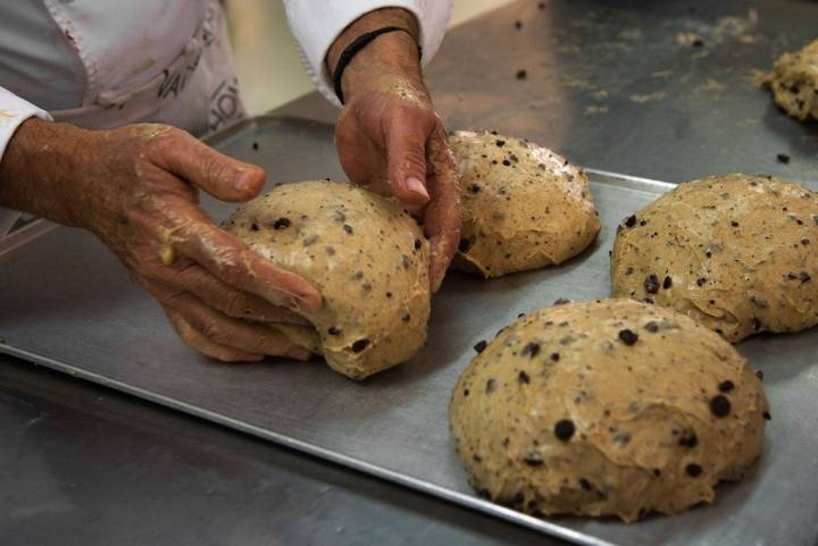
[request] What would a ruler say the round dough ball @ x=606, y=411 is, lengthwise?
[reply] End to end, the round dough ball @ x=606, y=411 spans about 19.5 cm.
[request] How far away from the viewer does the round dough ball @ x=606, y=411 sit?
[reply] The distance from the camera to the round dough ball @ x=606, y=411 comes out to 84.7 cm.
